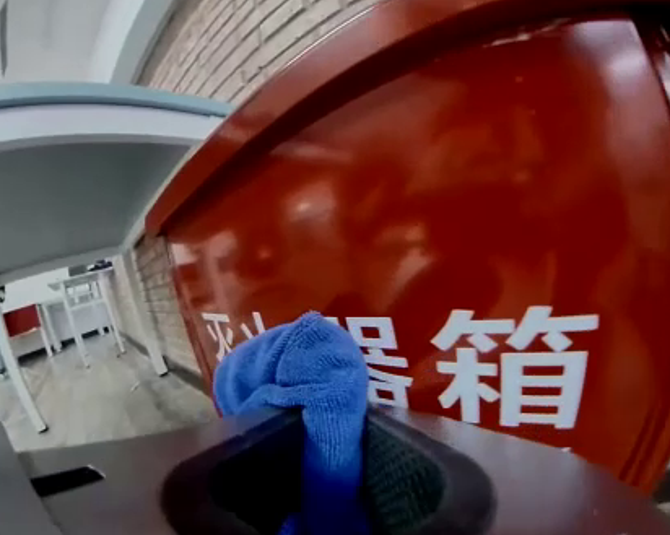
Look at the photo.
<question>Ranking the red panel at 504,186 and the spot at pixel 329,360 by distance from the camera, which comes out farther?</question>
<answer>The spot at pixel 329,360, I'd say.</answer>
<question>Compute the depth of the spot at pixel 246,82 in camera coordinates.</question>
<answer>42.2 centimeters, roughly.</answer>
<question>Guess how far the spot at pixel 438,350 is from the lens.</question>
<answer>Depth: 7.4 centimeters.</answer>
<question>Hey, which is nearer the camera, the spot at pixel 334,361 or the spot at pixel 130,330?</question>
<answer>Pretty sure it's the spot at pixel 334,361.</answer>
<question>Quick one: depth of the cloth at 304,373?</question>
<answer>It's roughly 9.1 centimeters from the lens.</answer>
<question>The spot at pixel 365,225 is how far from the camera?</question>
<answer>Somewhere near 8.0 centimeters.</answer>
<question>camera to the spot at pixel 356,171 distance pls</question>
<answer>7.8 centimeters, roughly.</answer>
